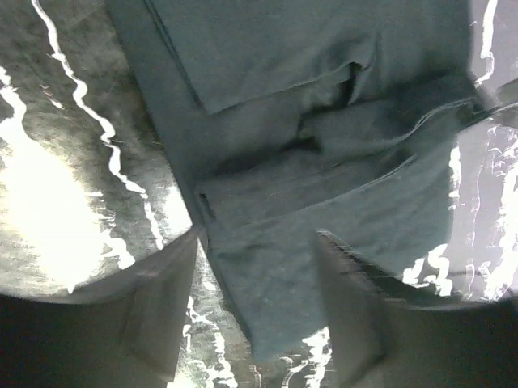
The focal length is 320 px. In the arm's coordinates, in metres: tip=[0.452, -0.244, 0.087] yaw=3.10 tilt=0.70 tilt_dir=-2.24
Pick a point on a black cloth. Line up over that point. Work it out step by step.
Black cloth: at (362, 82)
Spot straight below the gripper: (225, 210)
Gap right in the image ≈ 0.113 m
Gap up in the image ≈ 0.074 m
Image right, in the arm's axes = (cos(yaw), sin(yaw)) = (cos(3.10), sin(3.10)) = (-0.999, 0.042)
Image up, in the arm's axes = (-sin(yaw), cos(yaw)) = (-0.042, -0.999)
Move = gap right × image right + gap up × image up = 0.113 × (-0.999, 0.042) + 0.074 × (-0.042, -0.999) = (-0.116, -0.069) m
Goal = tip + move = (0.452, -0.244) + (-0.116, -0.069) = (0.336, -0.313) m
Distance to move = √((-0.116)² + (-0.069)²) = 0.135 m
Lined up before moving (within 0.02 m)? 0.135 ≥ 0.02, so no
